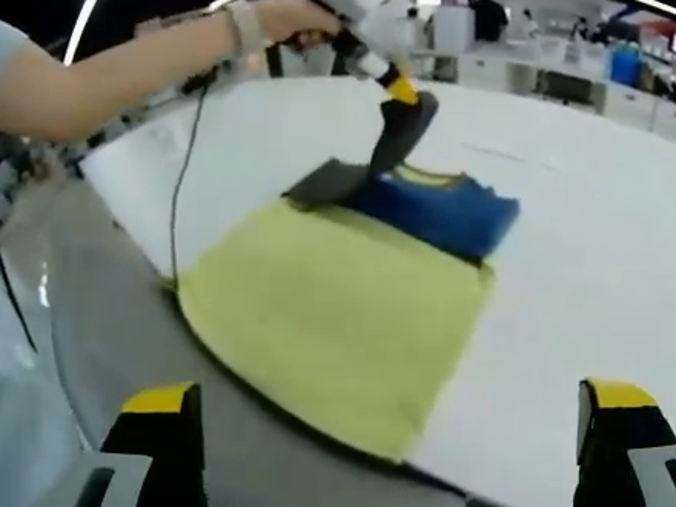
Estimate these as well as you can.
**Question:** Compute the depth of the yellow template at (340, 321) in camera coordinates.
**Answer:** Approx. 0.33m

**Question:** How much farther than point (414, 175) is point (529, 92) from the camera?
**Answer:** Approx. 1.98m

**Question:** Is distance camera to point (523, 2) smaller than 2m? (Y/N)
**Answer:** N

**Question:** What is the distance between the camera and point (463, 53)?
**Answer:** Approx. 2.06m

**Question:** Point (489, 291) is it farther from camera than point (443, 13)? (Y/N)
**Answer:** N

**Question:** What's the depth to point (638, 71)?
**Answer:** Approx. 1.24m

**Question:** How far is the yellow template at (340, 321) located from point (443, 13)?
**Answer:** Approx. 2.65m

